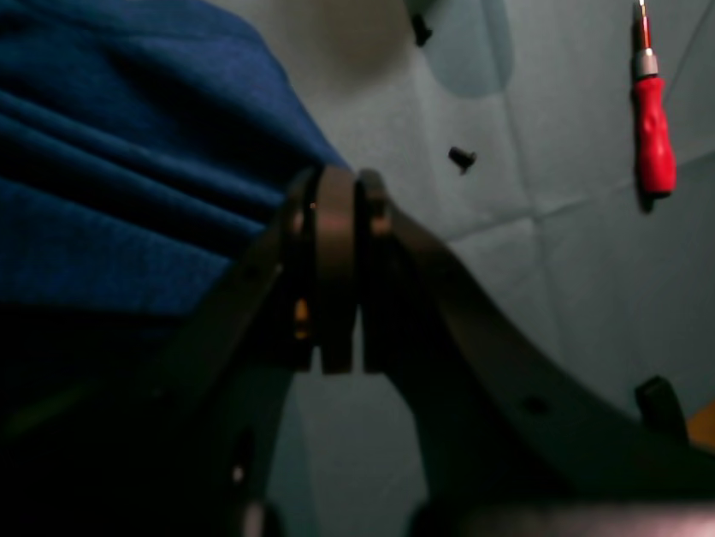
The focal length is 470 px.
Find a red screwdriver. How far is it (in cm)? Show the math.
Location: (653, 157)
Edge pixels: (634, 16), (660, 195)
Size in the image = √((660 − 634)² + (195 − 16)²) = 181 px
Physical size ≈ 13.4 cm
Distance from the camera = focal length × physical size / size in the image = 470 × 13.4 / 181 = 34.8 cm
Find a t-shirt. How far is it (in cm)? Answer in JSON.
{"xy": [61, 135], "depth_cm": 16.8}
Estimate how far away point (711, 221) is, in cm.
36.1
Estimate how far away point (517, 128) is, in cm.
28.9
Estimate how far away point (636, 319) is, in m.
0.318
